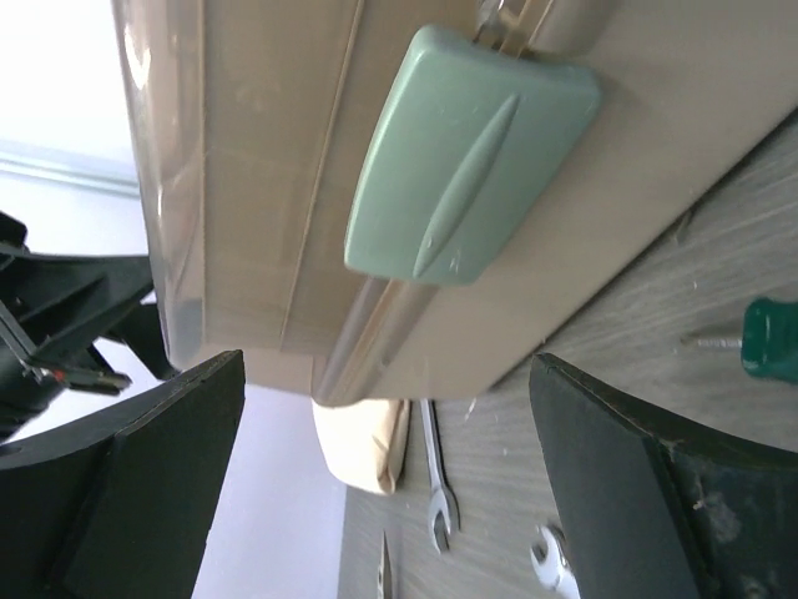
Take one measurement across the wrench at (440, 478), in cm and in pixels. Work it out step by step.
True size ≈ 9.9 cm
Opposite edges: (437, 426), (445, 549)
Size in the image = √((445 - 437)² + (549 - 426)²) = 123 px
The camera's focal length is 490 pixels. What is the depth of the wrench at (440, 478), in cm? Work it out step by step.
Depth = focal length · true size / size in the image = 490 · 9.9 / 123 = 39.4 cm
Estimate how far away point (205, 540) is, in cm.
11.9
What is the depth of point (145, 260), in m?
0.283
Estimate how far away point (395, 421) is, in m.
0.497
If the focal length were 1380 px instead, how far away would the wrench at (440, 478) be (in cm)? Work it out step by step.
Depth = focal length · true size / size in the image = 1380 · 9.9 / 123 = 111.1 cm
